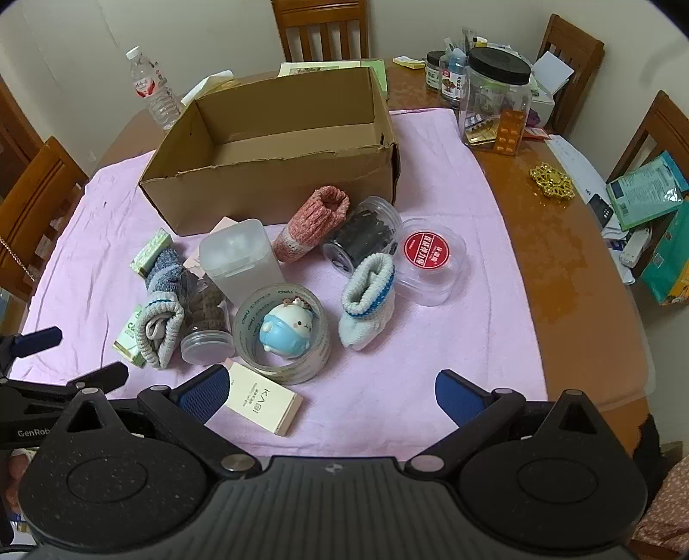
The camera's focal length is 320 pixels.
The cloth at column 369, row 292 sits 25.8 cm from the camera.
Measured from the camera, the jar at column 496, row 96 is 33.8 cm away.
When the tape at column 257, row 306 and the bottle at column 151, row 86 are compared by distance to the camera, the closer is the tape.
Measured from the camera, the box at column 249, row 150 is 47.9 cm away.
